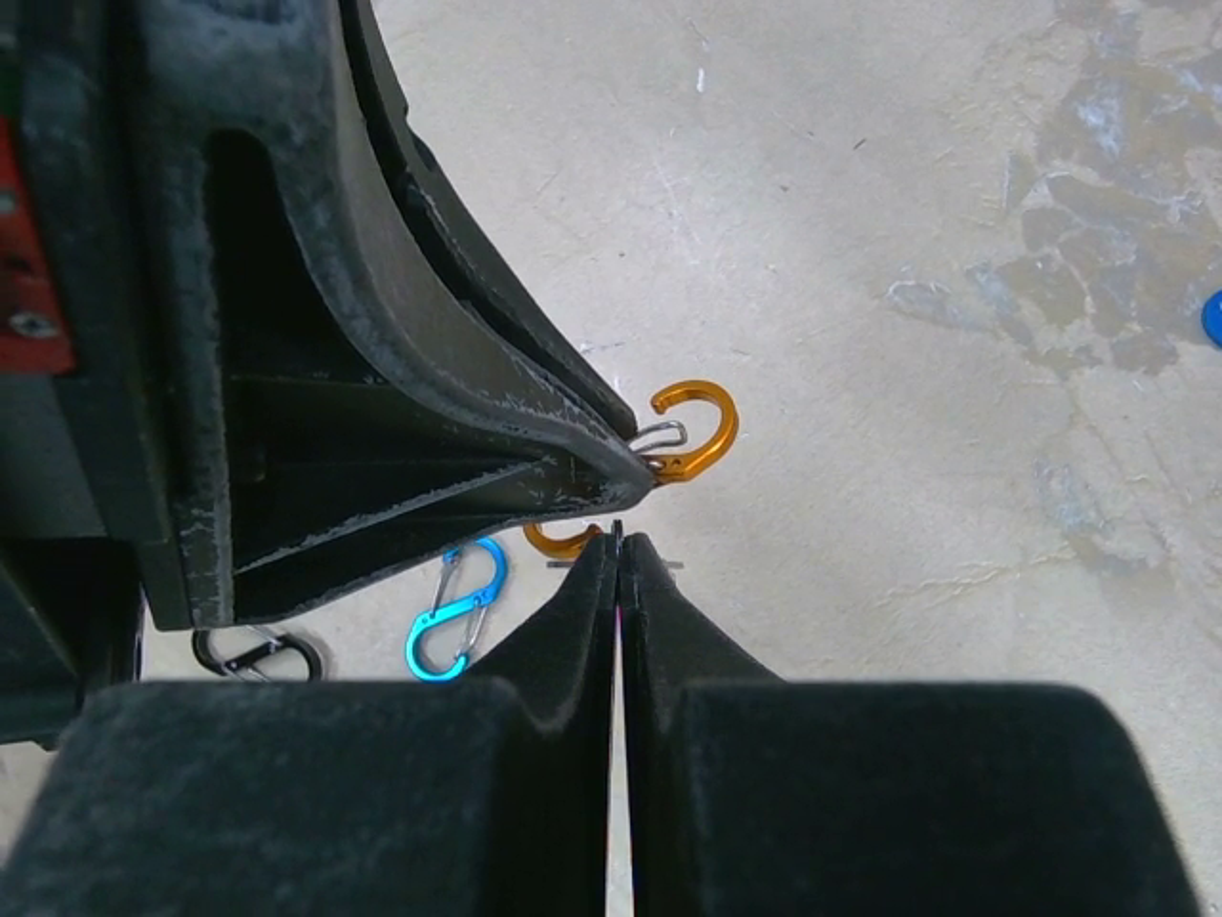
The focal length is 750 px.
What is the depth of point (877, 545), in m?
0.242
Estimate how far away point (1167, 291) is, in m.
0.243
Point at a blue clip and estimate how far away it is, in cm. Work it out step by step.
Pixel: (472, 602)
Edges: (434, 600), (484, 622)
Apparent size = √((484 − 434)² + (622 − 600)²) = 55 px
Real size ≈ 1.9 cm
Distance from the camera = focal length × real size / apparent size = 750 × 1.9 / 55 = 25.9 cm
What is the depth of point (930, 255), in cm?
25.5
